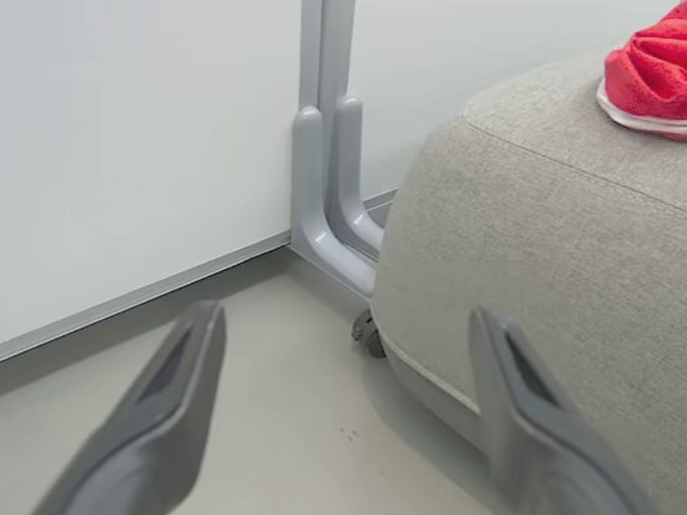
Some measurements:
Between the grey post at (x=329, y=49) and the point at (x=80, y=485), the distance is 68.4 cm.
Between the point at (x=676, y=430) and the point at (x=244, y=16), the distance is 50.9 cm.
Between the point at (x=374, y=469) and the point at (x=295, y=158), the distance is 36.4 cm.
